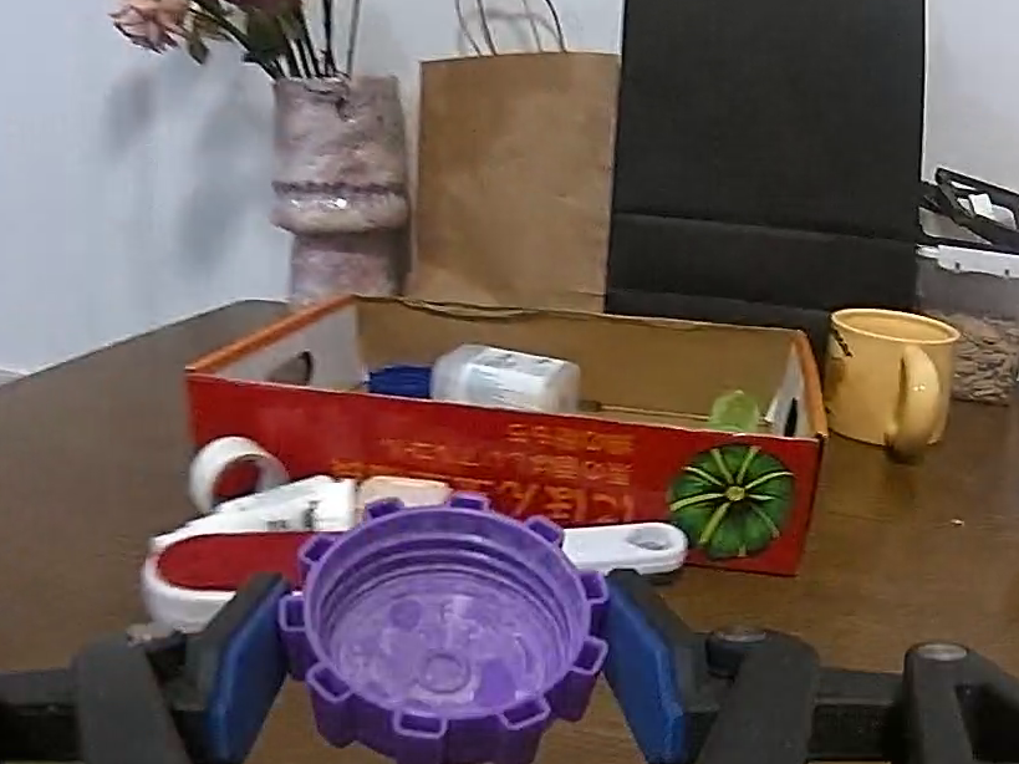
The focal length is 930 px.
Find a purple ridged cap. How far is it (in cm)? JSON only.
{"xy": [446, 626], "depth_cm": 13.9}
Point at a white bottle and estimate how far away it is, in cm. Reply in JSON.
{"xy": [508, 375], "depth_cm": 58.5}
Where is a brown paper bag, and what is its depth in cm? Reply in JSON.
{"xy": [519, 173], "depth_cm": 81.6}
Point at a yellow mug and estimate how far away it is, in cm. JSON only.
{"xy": [892, 392], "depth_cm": 56.1}
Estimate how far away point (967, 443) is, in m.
0.576
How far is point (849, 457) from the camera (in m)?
0.562
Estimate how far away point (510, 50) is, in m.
0.856
